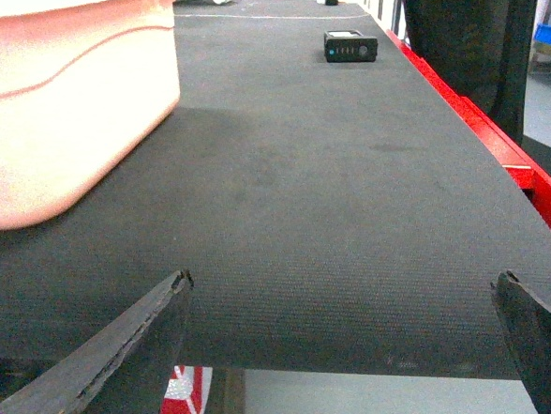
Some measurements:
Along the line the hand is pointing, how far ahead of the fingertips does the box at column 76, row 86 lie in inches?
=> I'd say 7.1 in.
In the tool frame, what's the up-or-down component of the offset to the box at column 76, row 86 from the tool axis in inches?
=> Nudge it 0.3 in up.
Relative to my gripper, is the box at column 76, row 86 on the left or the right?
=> I'd say left.
